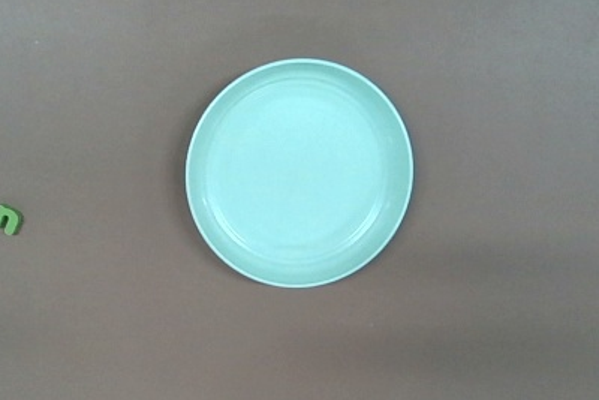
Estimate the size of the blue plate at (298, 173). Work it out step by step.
True size: about 19.7 cm
Opposite edges: (218, 254), (380, 92)
Apparent size = sqrt((380 - 218)^2 + (254 - 92)^2) = 229 px
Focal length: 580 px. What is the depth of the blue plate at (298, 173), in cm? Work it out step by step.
Distance = focal length * true size / apparent size = 580 * 19.7 / 229 = 49.9 cm
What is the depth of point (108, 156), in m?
0.529
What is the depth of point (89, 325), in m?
0.581
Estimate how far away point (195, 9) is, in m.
0.490
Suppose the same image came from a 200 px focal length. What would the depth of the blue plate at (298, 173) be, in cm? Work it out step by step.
Distance = focal length * true size / apparent size = 200 * 19.7 / 229 = 17.2 cm
